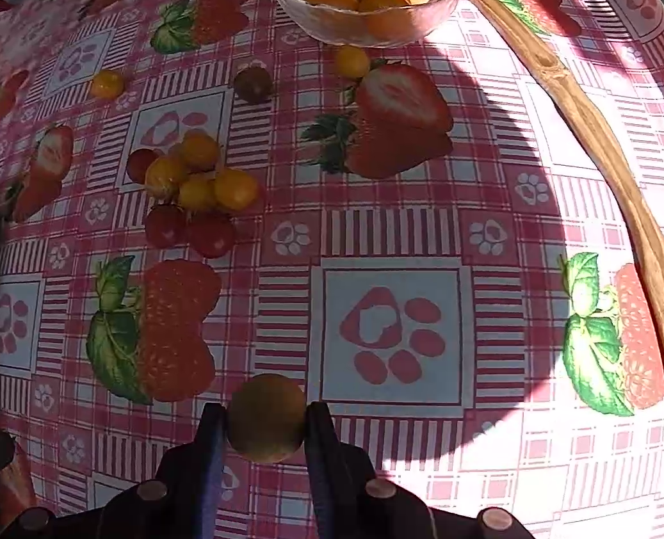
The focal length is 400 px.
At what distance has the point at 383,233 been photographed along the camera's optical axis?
0.190 metres

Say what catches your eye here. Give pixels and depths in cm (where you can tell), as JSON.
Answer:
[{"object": "round brown-green fruit", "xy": [267, 419], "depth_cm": 10.4}, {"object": "long wooden spatula", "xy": [618, 185]}]

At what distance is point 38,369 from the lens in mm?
193

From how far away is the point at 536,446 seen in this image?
153 millimetres

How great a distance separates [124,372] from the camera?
18.5 centimetres

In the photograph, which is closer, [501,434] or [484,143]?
[501,434]

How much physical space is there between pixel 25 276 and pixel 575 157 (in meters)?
0.359

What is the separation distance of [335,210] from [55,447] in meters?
0.217

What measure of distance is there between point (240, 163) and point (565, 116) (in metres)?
0.196

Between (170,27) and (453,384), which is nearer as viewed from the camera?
(453,384)

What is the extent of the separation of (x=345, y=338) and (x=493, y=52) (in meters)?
0.207

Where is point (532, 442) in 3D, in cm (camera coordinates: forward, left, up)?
(15.4, -9.7, -7.5)

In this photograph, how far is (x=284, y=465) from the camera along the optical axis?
164 millimetres

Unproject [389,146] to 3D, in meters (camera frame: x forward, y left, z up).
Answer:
(0.203, -0.032, 0.065)

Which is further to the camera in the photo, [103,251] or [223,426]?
[103,251]

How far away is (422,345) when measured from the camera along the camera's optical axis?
17.4 cm

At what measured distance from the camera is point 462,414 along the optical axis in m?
0.162

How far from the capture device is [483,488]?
0.151 m
